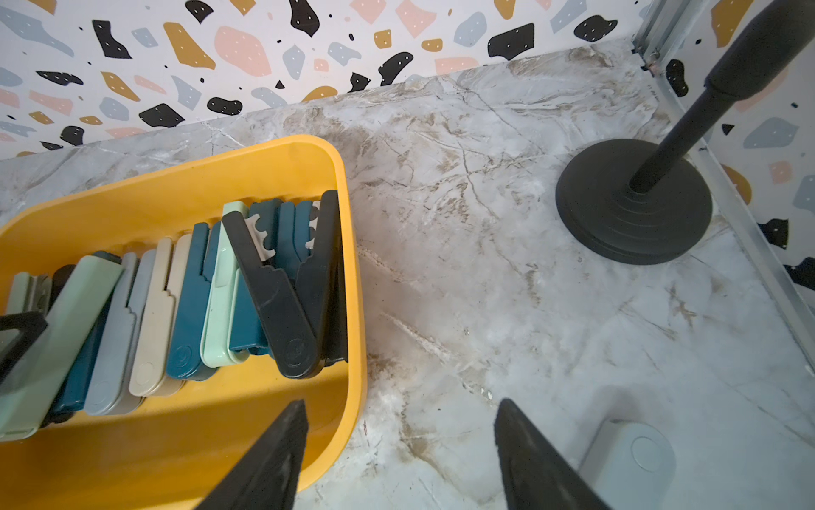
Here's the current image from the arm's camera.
| jaw tip to the shallow yellow plastic storage box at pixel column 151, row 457 distance | 27.5 cm. |
| the black stand at pixel column 632, row 195 left-right relation to gripper | Right. |
| remaining stroke from the fingertips to the black stand at pixel column 632, row 195 | 17.2 cm. |
